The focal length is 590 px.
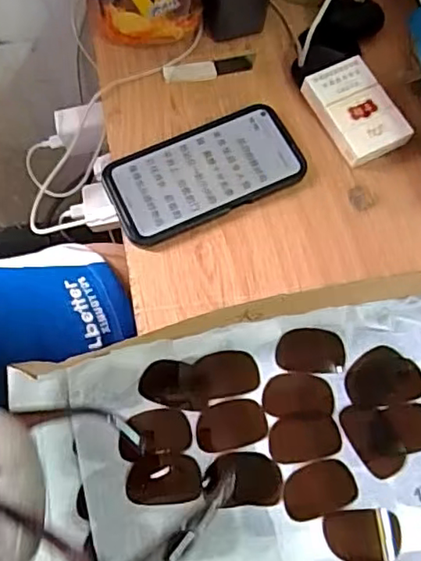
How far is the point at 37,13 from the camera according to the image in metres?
0.62

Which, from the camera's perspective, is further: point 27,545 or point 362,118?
point 362,118

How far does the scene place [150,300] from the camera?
18.64 inches

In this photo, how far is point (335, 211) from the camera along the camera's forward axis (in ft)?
1.69

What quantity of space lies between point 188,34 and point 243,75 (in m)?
0.07

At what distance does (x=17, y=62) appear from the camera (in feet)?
2.29

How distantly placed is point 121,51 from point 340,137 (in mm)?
226

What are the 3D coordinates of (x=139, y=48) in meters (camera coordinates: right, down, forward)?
(-0.069, -0.226, 0.546)

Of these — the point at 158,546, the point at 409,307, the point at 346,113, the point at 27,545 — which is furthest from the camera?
the point at 346,113

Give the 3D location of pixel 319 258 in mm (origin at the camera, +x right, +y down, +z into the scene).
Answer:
(89, -21, 504)

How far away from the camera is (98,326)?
0.48 meters

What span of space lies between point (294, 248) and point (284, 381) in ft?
0.38

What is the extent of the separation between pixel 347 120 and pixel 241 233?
13.8 centimetres

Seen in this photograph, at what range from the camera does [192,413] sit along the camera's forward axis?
437 millimetres

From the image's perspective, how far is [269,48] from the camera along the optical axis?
558mm

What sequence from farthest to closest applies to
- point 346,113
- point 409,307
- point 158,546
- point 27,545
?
point 346,113 > point 409,307 > point 158,546 > point 27,545

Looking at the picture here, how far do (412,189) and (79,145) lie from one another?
1.092 ft

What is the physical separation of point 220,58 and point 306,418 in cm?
33.3

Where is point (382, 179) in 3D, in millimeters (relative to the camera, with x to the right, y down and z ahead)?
(148, -91, 524)

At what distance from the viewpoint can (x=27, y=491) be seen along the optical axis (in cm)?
22.1

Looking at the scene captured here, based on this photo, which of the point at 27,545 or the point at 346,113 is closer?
the point at 27,545

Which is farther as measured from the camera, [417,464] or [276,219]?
[276,219]

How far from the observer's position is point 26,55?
2.260 feet
